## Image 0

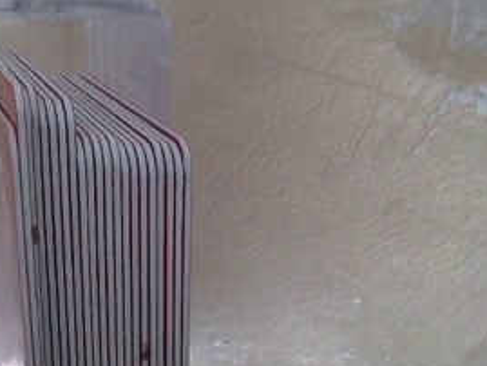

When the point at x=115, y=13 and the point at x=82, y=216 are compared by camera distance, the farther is the point at x=115, y=13.
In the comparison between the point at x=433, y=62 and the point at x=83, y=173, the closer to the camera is the point at x=83, y=173.
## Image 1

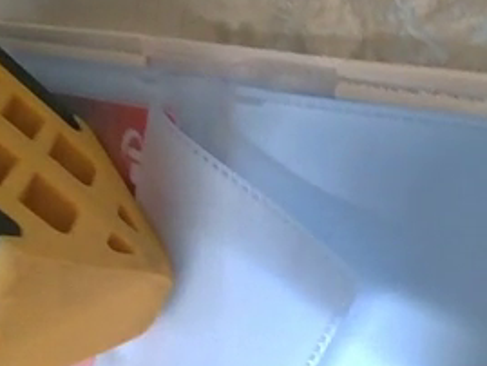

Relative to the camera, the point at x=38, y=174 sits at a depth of 4.5 inches.
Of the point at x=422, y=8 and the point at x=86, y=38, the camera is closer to the point at x=422, y=8.
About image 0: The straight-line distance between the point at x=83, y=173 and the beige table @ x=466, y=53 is 4.1 inches.
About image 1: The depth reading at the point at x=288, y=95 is 4.7 inches.
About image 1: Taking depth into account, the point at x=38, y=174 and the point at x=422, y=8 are 2.5 inches apart.
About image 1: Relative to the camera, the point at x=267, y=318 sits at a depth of 4.9 inches.
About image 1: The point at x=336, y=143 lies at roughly 4.6 inches from the camera.
